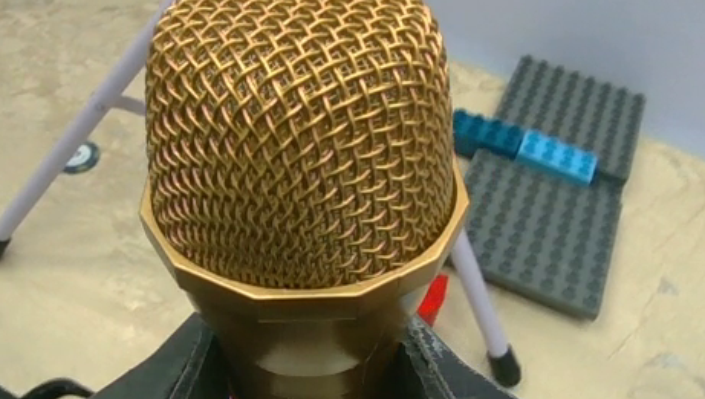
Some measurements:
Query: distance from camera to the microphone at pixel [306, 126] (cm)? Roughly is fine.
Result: 8 cm
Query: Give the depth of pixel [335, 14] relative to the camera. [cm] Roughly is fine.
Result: 9 cm
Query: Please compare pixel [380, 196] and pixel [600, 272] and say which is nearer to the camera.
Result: pixel [380, 196]
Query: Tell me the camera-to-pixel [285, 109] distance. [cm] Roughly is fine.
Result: 8 cm
